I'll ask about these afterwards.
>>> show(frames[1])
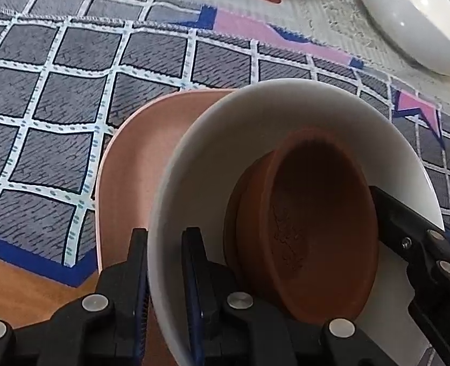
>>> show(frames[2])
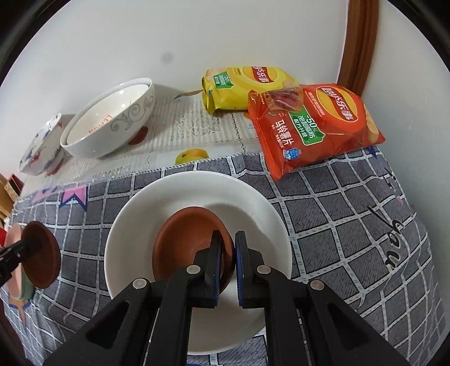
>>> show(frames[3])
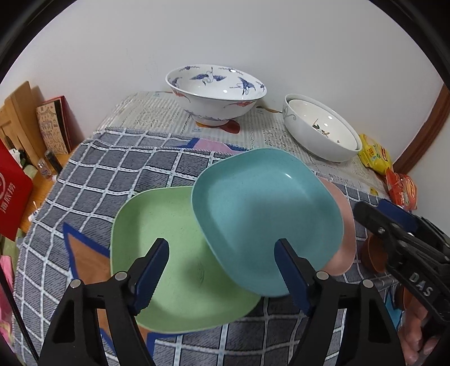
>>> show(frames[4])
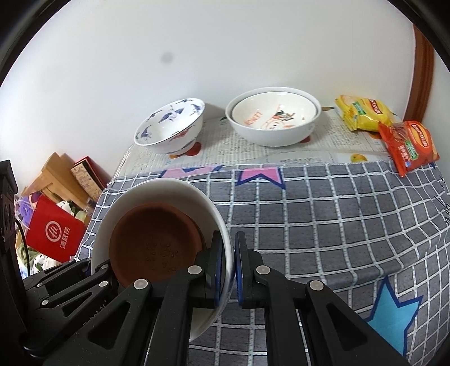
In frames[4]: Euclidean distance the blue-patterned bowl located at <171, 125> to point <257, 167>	11 inches
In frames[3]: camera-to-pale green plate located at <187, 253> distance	7 inches
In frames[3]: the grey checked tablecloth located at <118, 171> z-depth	8 inches
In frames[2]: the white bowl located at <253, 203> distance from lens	5 inches
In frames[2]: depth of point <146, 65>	10 inches
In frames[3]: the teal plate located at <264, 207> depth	7 inches
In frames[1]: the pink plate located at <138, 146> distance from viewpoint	5 inches
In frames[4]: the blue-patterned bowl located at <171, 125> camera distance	17 inches
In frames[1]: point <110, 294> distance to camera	3 inches
